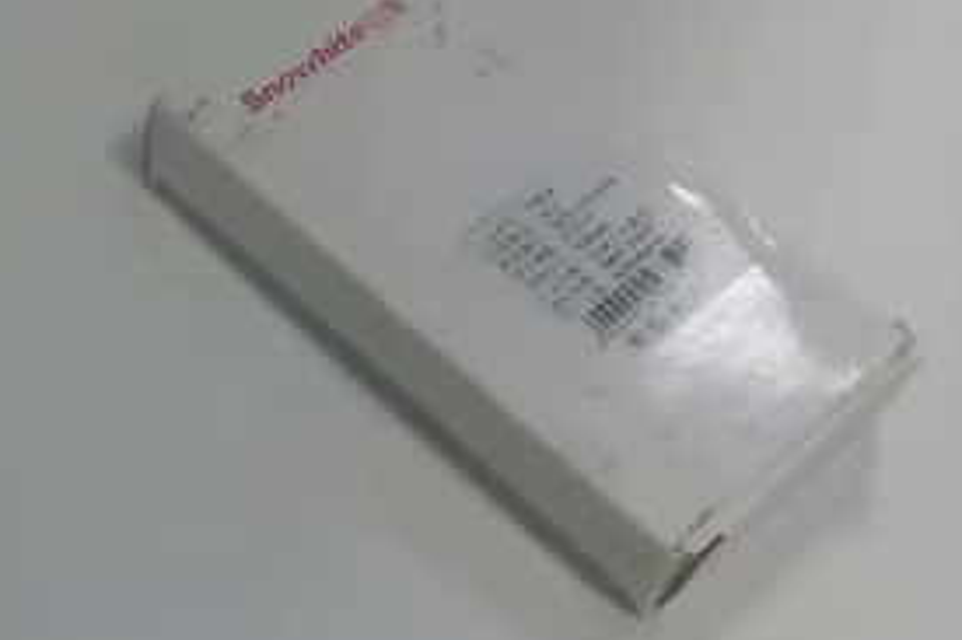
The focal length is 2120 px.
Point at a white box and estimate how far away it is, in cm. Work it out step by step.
Pixel: (645, 365)
Edges: (258, 16), (786, 481)
Span in pixels = √((786 - 258)² + (481 - 16)²) = 704 px
Actual span ≈ 15.4 cm
Distance = focal length · actual span / span in pixels = 2120 · 15.4 / 704 = 46.4 cm
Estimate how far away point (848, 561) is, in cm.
43.9
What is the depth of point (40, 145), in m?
0.489
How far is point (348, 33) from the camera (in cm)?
47.0
